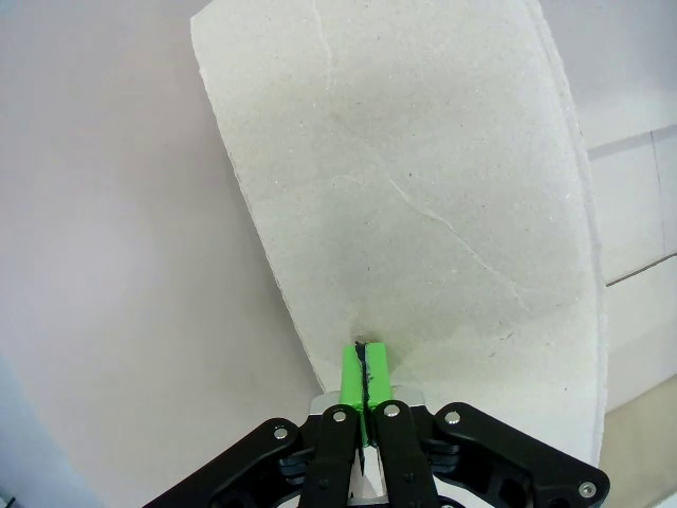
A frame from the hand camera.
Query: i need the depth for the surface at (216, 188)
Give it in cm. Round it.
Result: ~22 cm
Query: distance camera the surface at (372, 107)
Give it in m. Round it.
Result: ~0.13 m
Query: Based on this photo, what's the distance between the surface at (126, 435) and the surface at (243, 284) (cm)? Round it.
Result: ~20 cm
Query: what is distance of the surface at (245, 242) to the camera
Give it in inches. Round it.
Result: ~9 in
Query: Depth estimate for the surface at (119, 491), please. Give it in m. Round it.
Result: ~0.32 m
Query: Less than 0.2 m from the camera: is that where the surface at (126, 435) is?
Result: No
